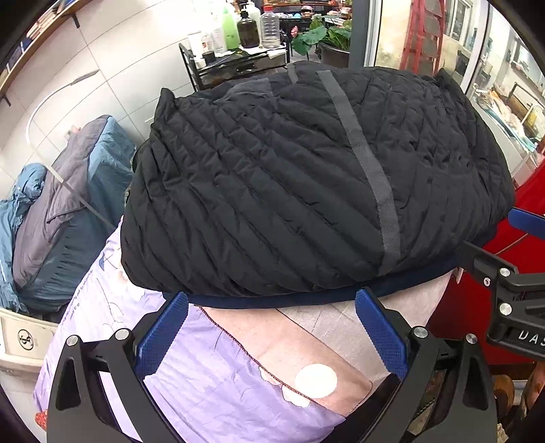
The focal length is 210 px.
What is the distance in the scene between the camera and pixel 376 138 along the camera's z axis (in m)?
0.163

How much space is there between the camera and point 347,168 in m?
0.161

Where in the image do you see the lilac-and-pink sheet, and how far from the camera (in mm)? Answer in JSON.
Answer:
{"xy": [218, 367], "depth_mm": 317}

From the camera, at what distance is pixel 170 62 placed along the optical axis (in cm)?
79.2

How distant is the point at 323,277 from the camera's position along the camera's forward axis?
16.4cm

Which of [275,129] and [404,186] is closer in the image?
[404,186]

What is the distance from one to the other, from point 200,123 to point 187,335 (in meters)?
0.368

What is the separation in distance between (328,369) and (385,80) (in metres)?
0.424

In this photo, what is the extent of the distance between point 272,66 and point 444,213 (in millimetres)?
757

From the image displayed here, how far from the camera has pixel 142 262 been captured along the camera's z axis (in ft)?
0.551

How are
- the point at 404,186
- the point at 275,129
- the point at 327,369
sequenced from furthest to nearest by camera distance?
the point at 327,369 → the point at 275,129 → the point at 404,186

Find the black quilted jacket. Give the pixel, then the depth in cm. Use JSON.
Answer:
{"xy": [306, 177], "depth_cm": 16.8}

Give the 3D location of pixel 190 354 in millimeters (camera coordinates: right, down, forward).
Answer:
(-158, 242, 334)

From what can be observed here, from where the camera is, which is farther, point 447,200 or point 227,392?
point 227,392

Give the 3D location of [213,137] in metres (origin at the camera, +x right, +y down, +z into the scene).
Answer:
(-0.064, -0.099, 0.206)

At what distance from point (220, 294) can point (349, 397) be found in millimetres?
306

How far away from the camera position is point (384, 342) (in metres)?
0.073

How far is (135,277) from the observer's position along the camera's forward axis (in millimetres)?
178

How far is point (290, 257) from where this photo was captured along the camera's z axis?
16.0 centimetres
